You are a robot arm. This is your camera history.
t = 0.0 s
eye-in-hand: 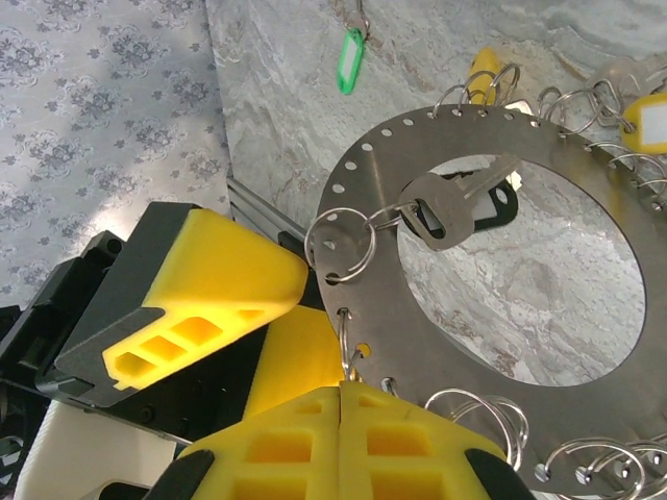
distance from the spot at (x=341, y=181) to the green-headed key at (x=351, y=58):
0.204 metres
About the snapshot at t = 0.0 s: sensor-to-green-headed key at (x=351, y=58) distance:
0.294 metres
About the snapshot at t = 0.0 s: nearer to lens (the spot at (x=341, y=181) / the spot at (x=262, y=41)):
the spot at (x=341, y=181)
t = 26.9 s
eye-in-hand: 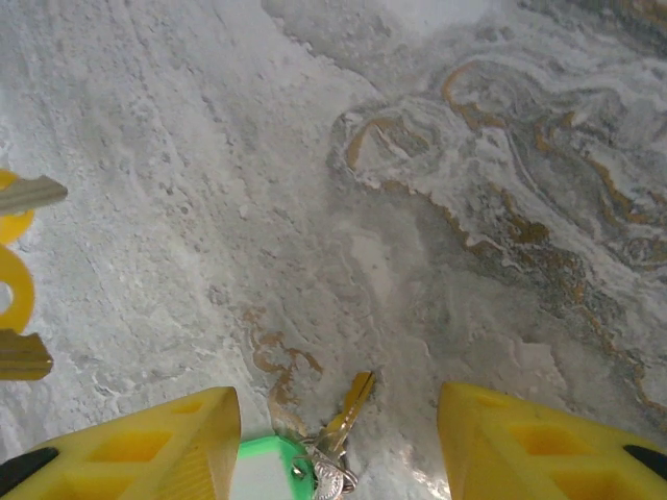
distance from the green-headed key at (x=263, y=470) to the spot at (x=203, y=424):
0.049 metres
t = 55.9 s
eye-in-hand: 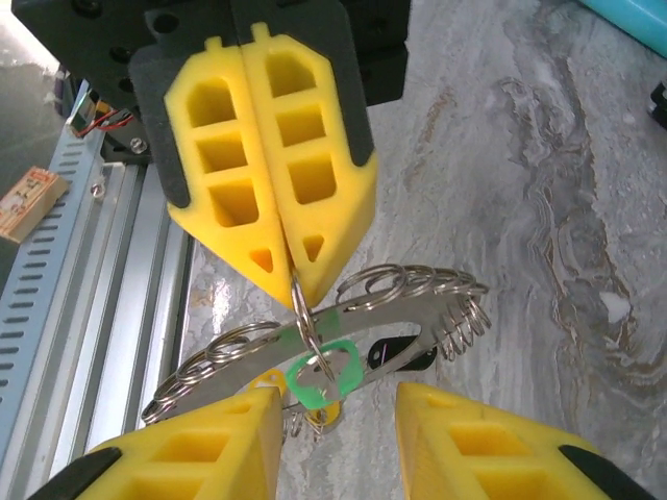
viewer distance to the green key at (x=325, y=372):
0.115 metres
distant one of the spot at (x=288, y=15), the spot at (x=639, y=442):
the spot at (x=639, y=442)
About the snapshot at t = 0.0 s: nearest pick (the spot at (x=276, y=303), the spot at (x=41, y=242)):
the spot at (x=276, y=303)
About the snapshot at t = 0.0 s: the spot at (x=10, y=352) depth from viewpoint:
0.125 metres
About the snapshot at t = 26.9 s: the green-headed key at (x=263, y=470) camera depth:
0.112 metres
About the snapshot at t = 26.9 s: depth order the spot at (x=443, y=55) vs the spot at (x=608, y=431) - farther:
the spot at (x=443, y=55)
